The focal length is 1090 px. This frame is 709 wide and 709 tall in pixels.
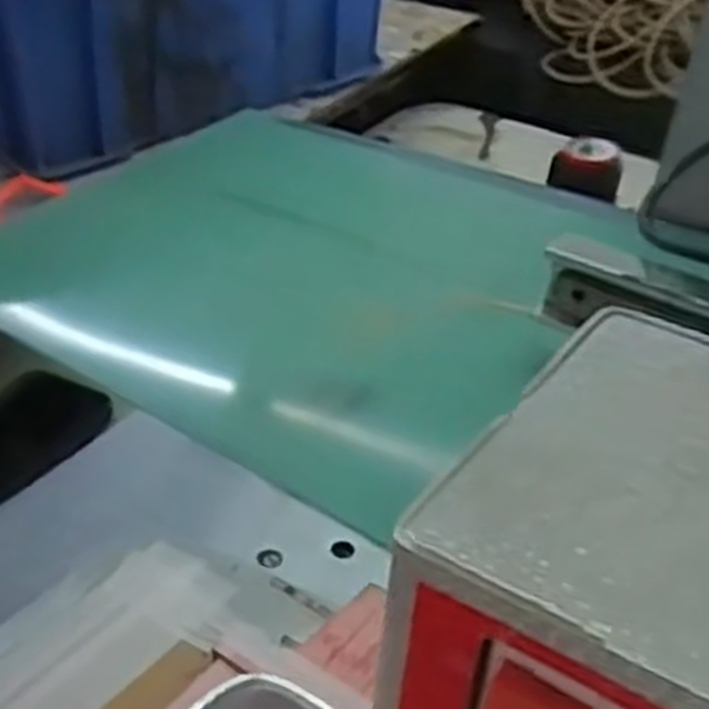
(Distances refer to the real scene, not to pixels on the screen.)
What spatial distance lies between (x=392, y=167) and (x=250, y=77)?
7.44 inches

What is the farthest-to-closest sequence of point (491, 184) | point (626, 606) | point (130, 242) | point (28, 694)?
point (491, 184)
point (130, 242)
point (28, 694)
point (626, 606)

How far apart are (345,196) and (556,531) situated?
23.78 inches

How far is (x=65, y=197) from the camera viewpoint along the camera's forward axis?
2.327ft

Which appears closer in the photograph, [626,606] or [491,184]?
[626,606]

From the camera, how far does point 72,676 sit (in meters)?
0.374

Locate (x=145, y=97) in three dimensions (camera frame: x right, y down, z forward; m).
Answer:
(-0.159, -0.193, 0.827)

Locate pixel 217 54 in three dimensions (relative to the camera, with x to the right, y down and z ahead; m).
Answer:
(-0.106, -0.224, 0.840)

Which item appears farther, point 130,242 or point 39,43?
point 39,43

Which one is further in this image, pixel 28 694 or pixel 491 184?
pixel 491 184

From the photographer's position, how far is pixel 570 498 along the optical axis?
0.114 m

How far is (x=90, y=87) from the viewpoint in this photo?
0.787 m

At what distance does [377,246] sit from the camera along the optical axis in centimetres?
67.0

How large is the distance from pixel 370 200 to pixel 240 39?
22.1 centimetres

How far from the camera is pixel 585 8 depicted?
1.027 metres

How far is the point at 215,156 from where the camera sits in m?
0.738

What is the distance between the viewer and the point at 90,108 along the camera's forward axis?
2.614 feet

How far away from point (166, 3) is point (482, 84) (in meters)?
0.371

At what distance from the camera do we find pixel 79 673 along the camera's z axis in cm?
37.6

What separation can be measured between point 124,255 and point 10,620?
0.293m

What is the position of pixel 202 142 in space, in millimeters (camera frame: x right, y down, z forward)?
(-110, -148, 779)

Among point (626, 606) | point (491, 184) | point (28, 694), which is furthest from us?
point (491, 184)

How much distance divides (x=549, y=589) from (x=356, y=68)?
87.8 centimetres
